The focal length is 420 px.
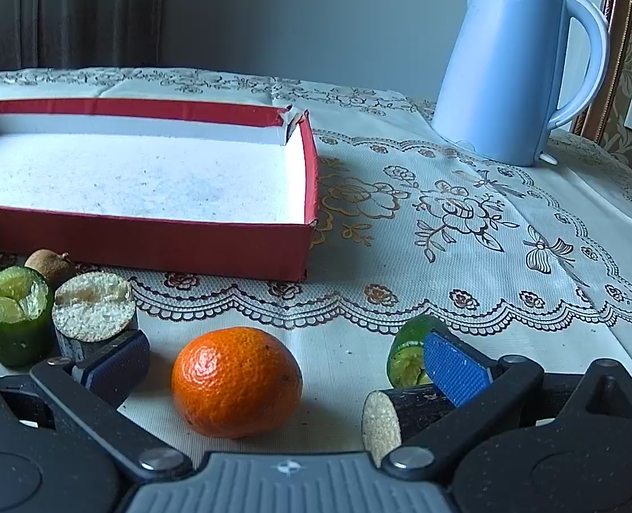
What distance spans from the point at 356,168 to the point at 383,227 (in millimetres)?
99

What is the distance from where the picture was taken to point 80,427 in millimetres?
63

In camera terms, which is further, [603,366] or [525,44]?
[525,44]

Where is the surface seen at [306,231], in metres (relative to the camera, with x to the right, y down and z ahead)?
(-0.005, -0.012, 0.202)

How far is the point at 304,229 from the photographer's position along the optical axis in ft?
0.663

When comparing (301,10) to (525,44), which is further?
(301,10)

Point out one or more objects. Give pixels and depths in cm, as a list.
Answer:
- light blue electric kettle (517,66): 41.6 cm
- shallow red box (86,232): 18.5 cm

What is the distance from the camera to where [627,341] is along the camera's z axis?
0.226 metres

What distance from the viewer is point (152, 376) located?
6.24 inches

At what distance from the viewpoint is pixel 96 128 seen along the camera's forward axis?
12.98 inches

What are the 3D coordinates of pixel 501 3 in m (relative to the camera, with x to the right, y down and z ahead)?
(0.218, -0.284, 0.393)

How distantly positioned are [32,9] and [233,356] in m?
1.003

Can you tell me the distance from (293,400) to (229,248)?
9.0 centimetres

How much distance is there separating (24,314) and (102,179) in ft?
0.544

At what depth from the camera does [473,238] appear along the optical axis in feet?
0.981

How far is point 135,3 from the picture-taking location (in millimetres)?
1050

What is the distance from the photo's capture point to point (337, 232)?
272 millimetres

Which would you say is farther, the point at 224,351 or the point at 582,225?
the point at 582,225
